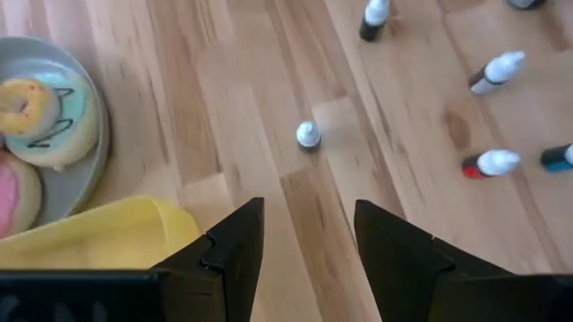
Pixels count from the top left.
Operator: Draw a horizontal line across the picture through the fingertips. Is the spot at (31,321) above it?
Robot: No.
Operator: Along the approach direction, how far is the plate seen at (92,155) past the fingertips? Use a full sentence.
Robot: Counting only the direction the gripper points, the plate seen at (92,155) is ahead of the jaw tips by 14.5 cm.
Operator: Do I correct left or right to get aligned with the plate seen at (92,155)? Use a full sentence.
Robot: With respect to the fingers, the plate seen at (92,155) is located on the left.
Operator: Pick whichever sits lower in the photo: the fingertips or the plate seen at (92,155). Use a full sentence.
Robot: The fingertips are lower in the photo.
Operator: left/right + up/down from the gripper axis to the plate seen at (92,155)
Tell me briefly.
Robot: The gripper should go 18.4 cm left and 2.5 cm down.
